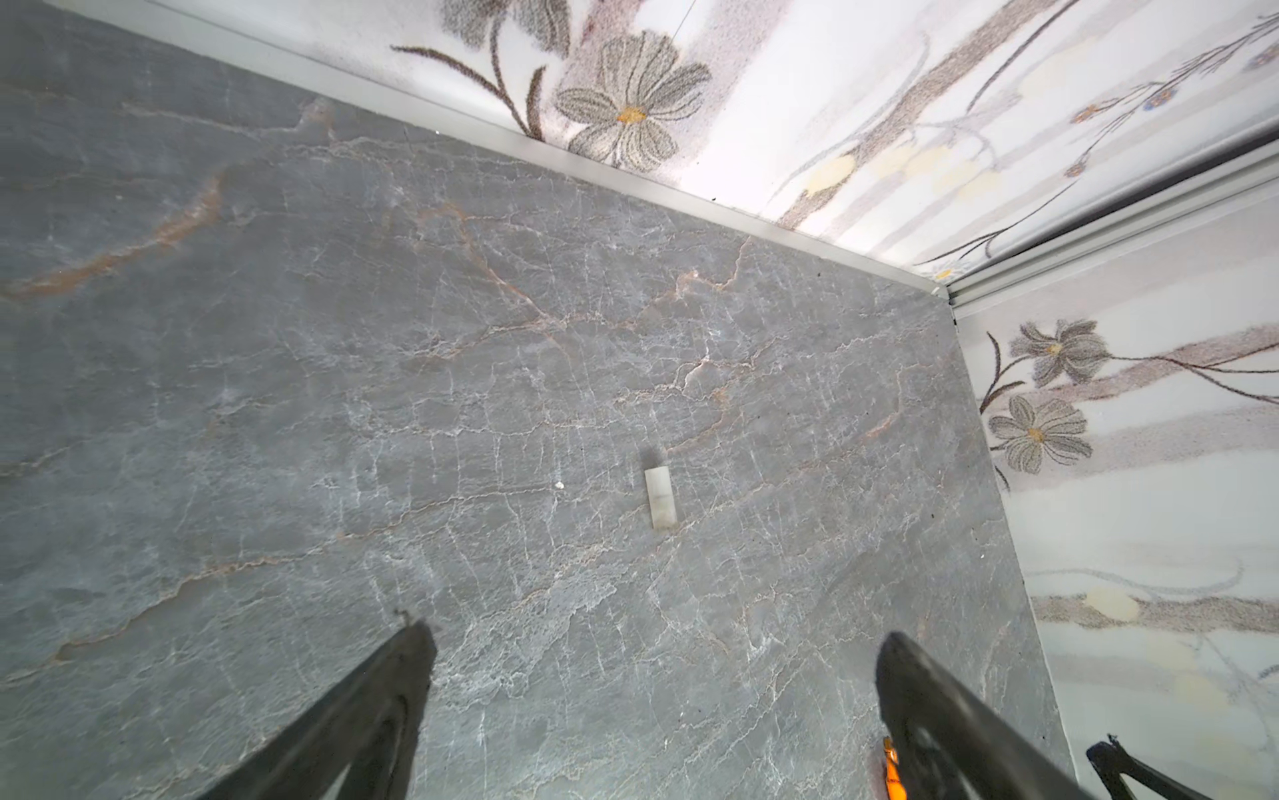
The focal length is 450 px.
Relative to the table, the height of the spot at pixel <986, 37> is 6.9 inches.
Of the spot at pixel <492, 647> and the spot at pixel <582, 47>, the spot at pixel <492, 647> is lower.
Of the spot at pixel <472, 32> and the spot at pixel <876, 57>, the spot at pixel <876, 57> is higher.
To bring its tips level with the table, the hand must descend 5.9 inches.
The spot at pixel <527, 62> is 1.0 inches above the table.
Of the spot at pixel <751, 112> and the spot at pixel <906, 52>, the spot at pixel <906, 52> is higher.
